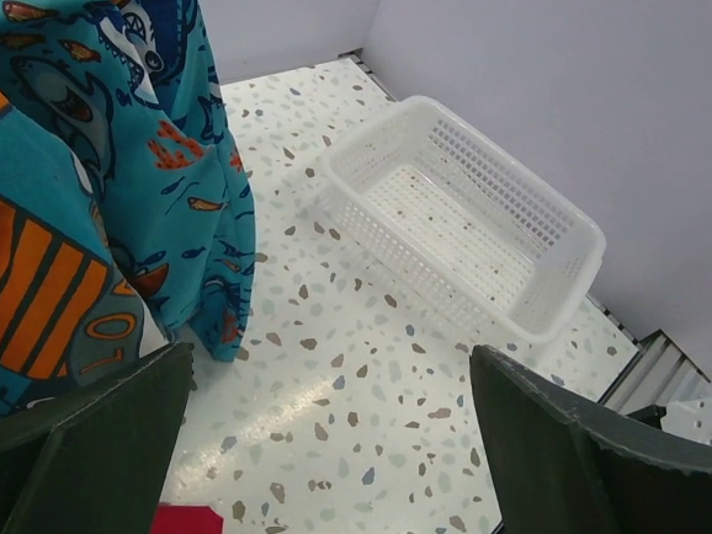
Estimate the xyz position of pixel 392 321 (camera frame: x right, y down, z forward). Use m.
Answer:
(0.046, 0.069, 0.605)

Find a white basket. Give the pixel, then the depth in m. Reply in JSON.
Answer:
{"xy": [460, 222], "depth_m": 0.741}

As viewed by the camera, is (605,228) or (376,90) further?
(376,90)

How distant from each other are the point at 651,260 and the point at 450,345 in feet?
1.131

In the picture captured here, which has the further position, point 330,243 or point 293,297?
point 330,243

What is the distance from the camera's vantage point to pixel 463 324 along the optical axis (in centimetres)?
61.2

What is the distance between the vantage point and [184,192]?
26.8 centimetres

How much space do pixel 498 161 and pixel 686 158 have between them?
0.237 meters

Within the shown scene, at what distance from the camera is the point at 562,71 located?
69.1cm

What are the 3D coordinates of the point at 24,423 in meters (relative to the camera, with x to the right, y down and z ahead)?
(-0.058, 0.027, 0.082)

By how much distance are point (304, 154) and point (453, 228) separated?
25.1cm

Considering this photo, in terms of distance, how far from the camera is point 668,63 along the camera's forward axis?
593mm

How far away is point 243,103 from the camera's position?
0.747m

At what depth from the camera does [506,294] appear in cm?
68.8

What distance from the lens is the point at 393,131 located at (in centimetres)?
70.3

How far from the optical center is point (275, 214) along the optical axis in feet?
2.113

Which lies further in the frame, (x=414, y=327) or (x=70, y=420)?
(x=414, y=327)

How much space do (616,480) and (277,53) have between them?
86.0 centimetres
